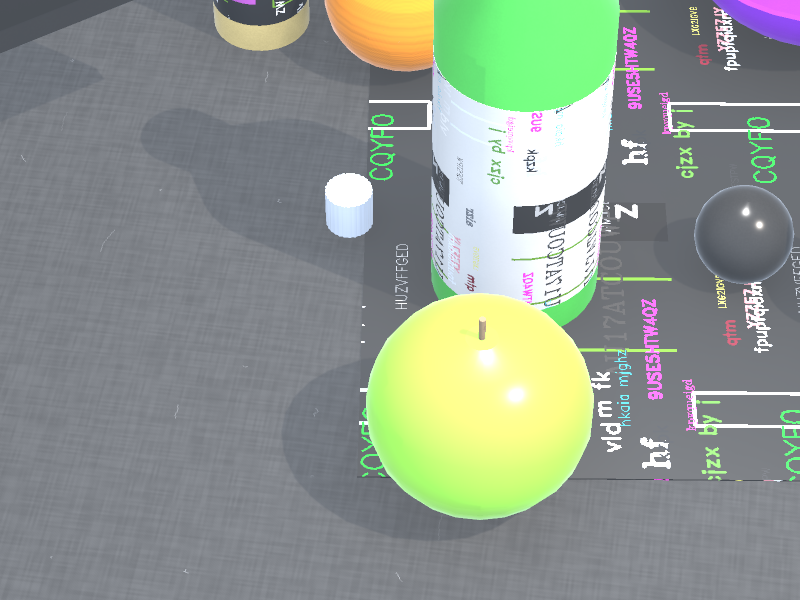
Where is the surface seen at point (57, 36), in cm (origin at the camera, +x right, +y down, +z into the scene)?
(-15.3, -11.8, 109.5)

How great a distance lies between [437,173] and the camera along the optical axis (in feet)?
3.079

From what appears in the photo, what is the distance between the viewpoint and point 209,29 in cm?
109.8

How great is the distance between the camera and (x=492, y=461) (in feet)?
2.840

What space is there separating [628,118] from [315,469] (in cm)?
23.1

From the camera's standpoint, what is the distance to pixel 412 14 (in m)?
1.032

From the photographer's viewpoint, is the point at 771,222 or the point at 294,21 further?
the point at 294,21

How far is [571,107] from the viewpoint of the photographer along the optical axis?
0.886 metres

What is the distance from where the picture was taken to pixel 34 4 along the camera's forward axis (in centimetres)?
90.8

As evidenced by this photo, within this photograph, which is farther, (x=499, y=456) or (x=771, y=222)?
(x=771, y=222)

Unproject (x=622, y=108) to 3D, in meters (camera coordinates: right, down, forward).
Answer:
(0.097, -0.083, 1.062)

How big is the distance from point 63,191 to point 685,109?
270 millimetres

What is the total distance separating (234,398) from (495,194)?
13.3 centimetres

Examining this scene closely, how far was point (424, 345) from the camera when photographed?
2.877ft

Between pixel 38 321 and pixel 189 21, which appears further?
pixel 189 21

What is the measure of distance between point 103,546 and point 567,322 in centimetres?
20.8

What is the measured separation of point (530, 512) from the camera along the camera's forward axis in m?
0.920

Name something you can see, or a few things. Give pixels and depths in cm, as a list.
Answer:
- ball (744, 234): 96.6 cm
